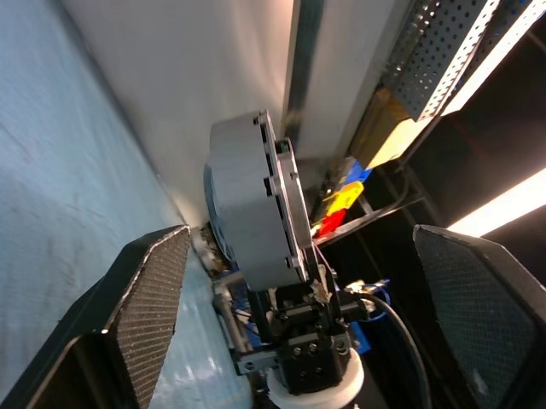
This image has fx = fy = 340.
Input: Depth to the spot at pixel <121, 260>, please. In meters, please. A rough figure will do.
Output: 0.07 m
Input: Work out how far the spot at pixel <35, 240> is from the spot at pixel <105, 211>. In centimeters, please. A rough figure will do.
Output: 13 cm
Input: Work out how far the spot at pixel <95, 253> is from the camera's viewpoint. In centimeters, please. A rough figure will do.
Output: 23 cm
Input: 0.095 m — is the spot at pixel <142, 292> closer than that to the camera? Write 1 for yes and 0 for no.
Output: 1
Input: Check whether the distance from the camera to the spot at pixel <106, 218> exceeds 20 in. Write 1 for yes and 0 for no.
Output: 0
